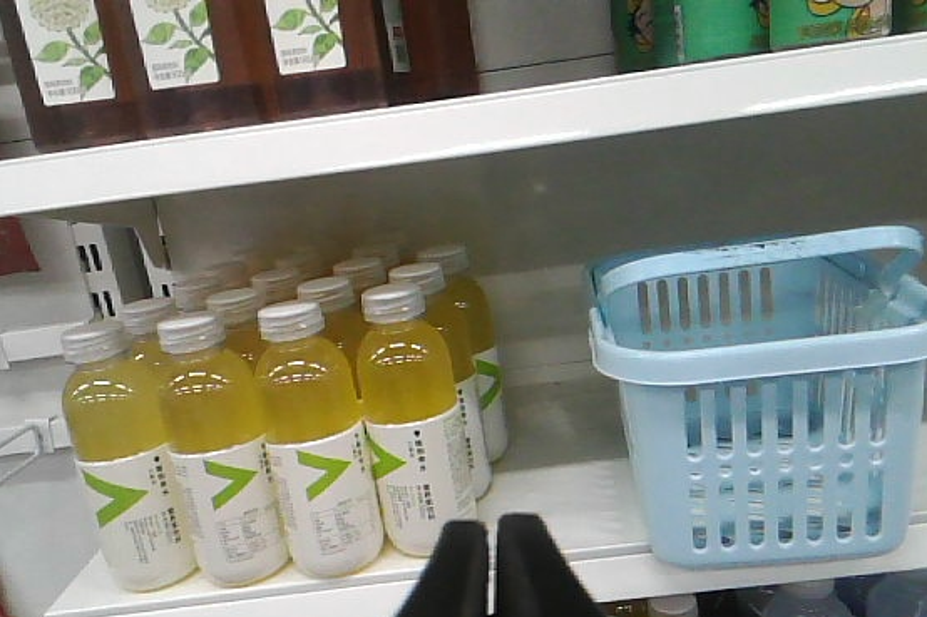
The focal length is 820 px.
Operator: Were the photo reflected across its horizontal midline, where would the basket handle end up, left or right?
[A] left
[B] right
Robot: B
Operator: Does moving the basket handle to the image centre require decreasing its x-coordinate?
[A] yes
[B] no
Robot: A
